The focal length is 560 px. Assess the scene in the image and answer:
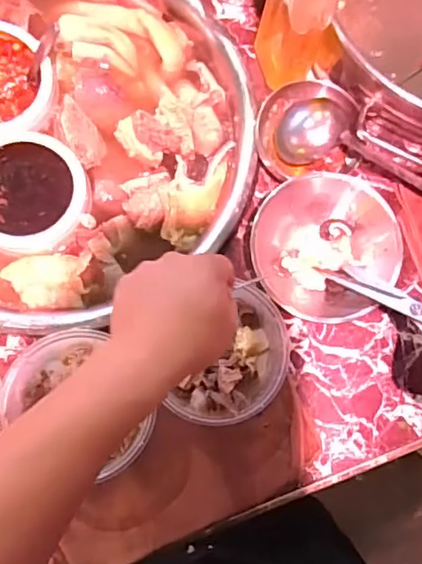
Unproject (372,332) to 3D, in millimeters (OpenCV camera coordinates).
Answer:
(174, 54, 598)

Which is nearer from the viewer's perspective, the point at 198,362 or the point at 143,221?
the point at 198,362

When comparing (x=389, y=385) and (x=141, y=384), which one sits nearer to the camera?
(x=141, y=384)

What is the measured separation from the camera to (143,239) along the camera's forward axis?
0.624 metres

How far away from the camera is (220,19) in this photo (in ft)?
2.149

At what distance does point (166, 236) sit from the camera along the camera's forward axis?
60.7cm

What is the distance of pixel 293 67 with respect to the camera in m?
0.610

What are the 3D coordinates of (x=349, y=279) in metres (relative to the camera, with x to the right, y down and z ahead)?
(0.142, -0.002, 0.575)

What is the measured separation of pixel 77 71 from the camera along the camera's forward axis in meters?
0.652

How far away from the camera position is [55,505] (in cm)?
32.9

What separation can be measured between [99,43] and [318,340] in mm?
414

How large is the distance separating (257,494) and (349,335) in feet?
0.626

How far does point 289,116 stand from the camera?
60.0 centimetres

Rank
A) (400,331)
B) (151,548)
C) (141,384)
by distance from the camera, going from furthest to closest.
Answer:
(400,331)
(151,548)
(141,384)

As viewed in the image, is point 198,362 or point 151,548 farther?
point 151,548

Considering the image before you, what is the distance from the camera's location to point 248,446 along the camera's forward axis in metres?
0.557

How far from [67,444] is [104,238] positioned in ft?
0.984

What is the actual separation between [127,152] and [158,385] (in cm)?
34.6

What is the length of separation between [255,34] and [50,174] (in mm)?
282

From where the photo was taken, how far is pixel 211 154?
64.0cm

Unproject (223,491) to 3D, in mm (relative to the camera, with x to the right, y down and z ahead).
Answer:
(12, 210, 555)

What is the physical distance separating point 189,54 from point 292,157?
0.647ft

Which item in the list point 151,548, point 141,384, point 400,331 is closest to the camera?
point 141,384
